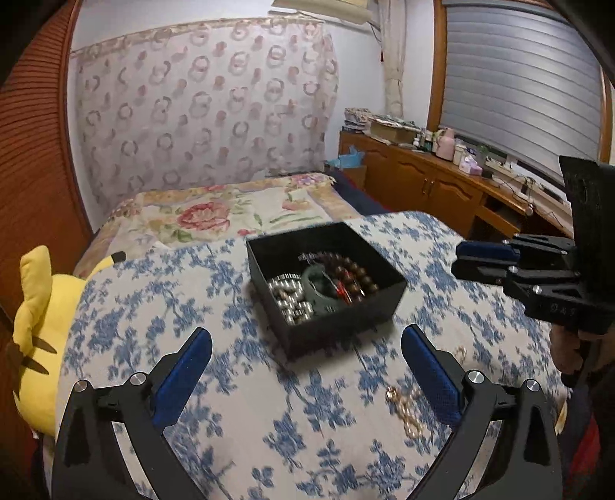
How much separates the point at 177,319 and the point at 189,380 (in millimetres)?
179

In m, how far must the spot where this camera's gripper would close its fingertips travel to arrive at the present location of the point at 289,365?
0.095

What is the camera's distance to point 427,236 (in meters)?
0.404

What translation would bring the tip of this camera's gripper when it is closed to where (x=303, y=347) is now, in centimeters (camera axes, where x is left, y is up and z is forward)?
(0.3, -4.1, 6.9)

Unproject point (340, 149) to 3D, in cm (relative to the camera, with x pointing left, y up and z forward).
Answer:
(-33.2, 111.2, 214.3)

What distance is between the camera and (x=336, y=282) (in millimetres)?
252

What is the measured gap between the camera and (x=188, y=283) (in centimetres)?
27.6

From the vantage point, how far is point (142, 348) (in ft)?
0.635

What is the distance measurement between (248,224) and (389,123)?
52.39 inches

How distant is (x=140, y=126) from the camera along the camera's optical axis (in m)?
1.297

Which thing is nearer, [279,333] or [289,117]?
[279,333]

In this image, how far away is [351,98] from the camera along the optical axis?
188.9 cm

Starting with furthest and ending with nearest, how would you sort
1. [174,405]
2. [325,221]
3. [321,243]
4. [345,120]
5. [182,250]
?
[345,120] → [325,221] → [182,250] → [321,243] → [174,405]

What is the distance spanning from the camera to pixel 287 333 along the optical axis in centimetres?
17.6

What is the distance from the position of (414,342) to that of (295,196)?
117.5 cm

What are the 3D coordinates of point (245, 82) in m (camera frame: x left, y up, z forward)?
(0.503, 1.459, 1.471)

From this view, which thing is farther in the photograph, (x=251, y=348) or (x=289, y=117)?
(x=289, y=117)

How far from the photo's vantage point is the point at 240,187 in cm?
127.5

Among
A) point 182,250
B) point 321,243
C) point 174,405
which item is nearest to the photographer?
point 174,405

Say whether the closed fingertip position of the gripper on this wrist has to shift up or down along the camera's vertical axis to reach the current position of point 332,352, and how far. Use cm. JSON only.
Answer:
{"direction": "down", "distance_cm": 5.2}

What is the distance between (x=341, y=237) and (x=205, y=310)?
19.1 cm

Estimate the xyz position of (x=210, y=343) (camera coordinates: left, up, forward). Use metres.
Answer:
(0.049, -0.041, 0.108)

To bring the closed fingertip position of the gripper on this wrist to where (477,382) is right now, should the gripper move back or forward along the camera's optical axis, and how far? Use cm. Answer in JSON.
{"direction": "back", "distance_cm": 7.3}

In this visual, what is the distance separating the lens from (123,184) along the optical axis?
4.866 feet

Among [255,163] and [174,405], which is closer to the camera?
[174,405]

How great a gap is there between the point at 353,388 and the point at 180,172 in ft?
6.753

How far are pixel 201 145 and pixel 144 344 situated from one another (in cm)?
191.8
